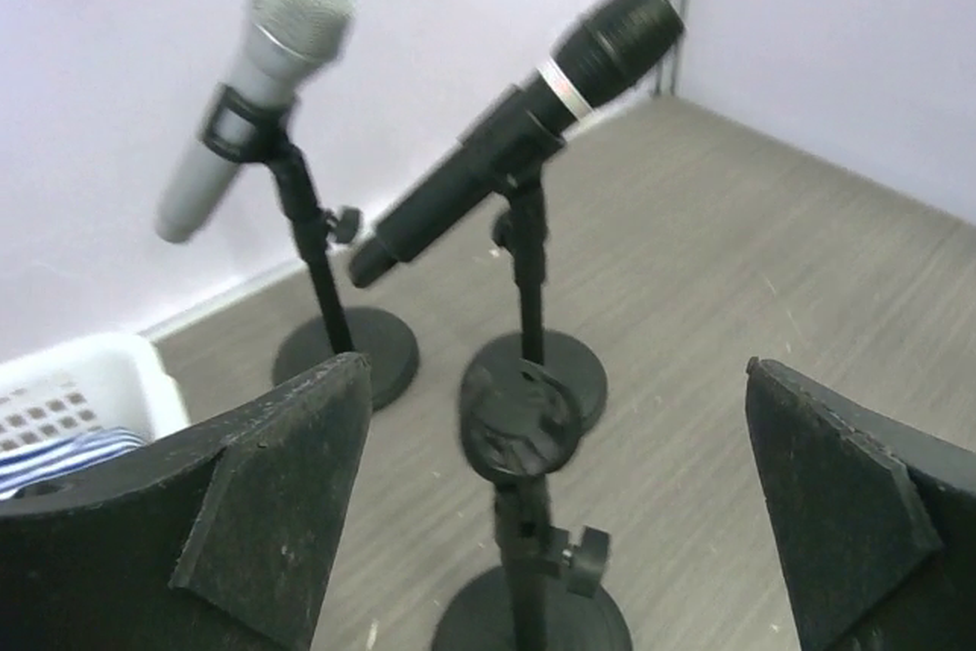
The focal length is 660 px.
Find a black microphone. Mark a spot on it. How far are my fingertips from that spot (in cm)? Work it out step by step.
Where the fingertips would meet: pixel (556, 369), depth ≈ 14.9 cm
Black microphone: pixel (627, 32), depth ≈ 30.9 cm
Forward = object depth - fingertip depth = 30.9 - 14.9 = 16.0 cm
Right of the fingertips ≈ 3.1 cm
Down from the fingertips ≈ -14.0 cm
Total distance = √(forward² + right² + down²) = √(16.0² + 3.1² + (-14.0)²) = 21.5 cm
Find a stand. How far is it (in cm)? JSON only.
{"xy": [533, 606], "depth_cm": 29.7}
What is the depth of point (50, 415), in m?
0.396
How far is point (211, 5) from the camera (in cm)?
48.6
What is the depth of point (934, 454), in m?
0.088
